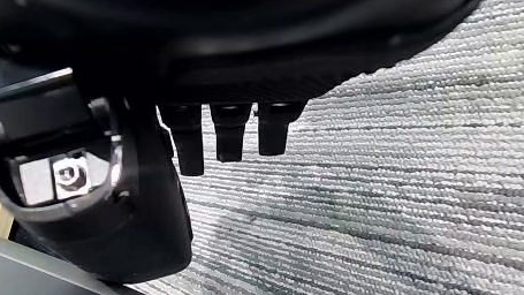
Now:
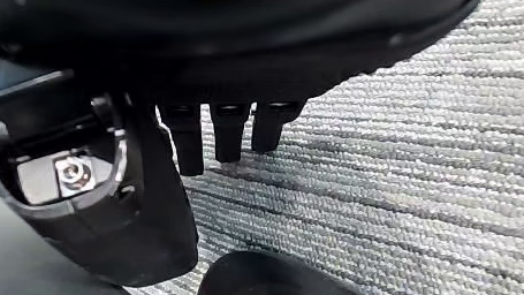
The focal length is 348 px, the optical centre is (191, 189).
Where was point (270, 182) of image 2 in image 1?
[414, 248]
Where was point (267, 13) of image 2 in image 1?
on the gripper
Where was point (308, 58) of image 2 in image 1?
on the gripper
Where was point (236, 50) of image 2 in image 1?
on the gripper
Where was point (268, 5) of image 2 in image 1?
on the gripper
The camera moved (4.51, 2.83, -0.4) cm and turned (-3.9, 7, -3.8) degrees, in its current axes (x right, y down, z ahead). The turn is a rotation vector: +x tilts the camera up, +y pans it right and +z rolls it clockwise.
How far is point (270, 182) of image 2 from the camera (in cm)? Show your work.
Same point in image 1: (414, 248)
Lens distortion: small
Without the rotation = (414, 248) rotated by (3.9, -7, 3.8) degrees = (353, 233)
Shift in x = 353 - 270 = 83 px
Pixels from centre = 353 - 191 = 162 px
Depth = (focal length * move right - pixels from centre * move ahead) / shift = (348 * 4.51 - 162 * (-0.4)) / 83 = (1569.48 - (-64.8)) / 83 = 1634.28 / 83 = 19.7 cm
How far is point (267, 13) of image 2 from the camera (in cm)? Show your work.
Same point in image 1: it moves with the camera, so can't triangulate
Depth by eye: about 5.2 cm
